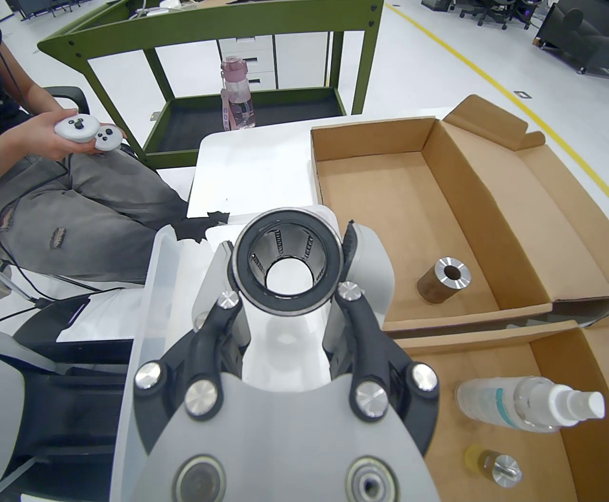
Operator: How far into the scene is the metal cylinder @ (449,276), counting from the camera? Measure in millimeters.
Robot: Approx. 256mm.
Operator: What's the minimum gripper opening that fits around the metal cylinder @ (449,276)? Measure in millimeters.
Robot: Approx. 36mm.
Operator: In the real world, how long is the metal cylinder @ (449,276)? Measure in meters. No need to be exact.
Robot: Approx. 0.06m.
